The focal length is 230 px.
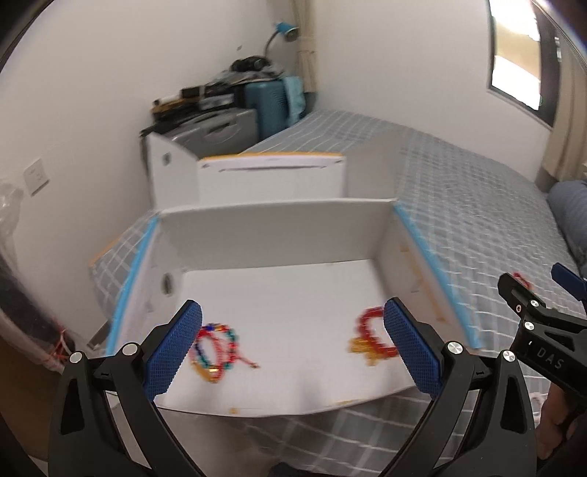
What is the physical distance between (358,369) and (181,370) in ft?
0.737

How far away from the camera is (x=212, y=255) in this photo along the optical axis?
32.8cm

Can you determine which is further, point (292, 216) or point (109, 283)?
point (109, 283)

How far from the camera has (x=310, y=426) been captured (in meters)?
0.192

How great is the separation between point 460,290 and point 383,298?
0.546 ft

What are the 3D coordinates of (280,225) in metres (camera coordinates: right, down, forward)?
(-0.016, -0.022, 0.304)

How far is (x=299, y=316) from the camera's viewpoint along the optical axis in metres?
0.298

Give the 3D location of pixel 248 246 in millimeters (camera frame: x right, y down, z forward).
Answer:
(-63, 7, 324)

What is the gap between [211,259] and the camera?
33.5 cm

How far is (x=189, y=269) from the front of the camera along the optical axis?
34.6cm

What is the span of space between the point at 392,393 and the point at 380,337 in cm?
8.3

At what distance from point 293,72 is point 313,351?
133.0 cm

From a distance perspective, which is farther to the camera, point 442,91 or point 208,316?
point 442,91

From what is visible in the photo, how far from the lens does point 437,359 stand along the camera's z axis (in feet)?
0.196

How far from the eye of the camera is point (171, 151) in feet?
1.036

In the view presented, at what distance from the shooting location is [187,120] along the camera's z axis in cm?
67.6

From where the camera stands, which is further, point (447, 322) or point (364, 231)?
point (364, 231)
